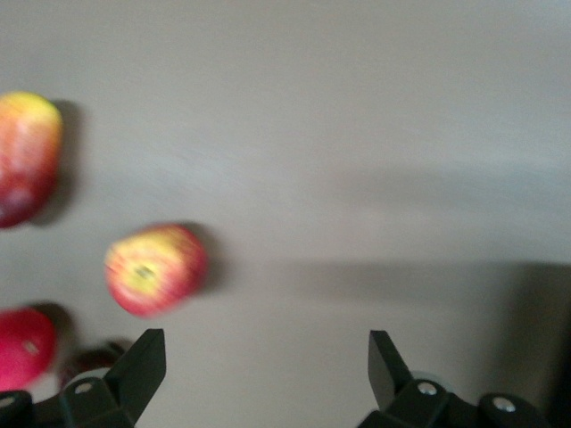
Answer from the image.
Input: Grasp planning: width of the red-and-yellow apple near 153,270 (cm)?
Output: About 7.5 centimeters
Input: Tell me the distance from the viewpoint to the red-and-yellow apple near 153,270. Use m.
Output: About 0.252 meters
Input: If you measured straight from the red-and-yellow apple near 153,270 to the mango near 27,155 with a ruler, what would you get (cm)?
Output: About 14.4 centimeters
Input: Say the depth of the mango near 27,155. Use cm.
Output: About 27.5 centimeters
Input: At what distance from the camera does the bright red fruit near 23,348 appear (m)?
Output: About 0.287 meters
